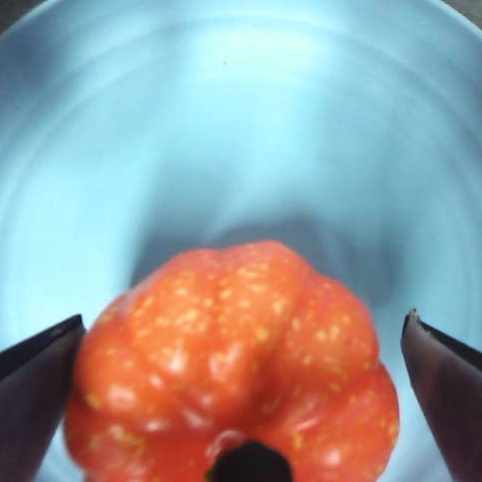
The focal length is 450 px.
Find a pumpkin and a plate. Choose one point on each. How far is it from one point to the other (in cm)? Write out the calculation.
Pumpkin: pixel (233, 373), depth: about 9.2 cm
Plate: pixel (219, 132), depth: about 14.8 cm
Difference across the image: about 6.3 cm
Depth difference = 14.8 - 9.2 = 5.6 cm
Total distance = sqrt(difference across the image^2 + depth difference^2) = sqrt(6.3^2 + 5.6^2) = 8.4 cm
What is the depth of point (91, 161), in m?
0.149
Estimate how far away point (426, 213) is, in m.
0.143
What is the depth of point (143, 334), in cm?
9.8
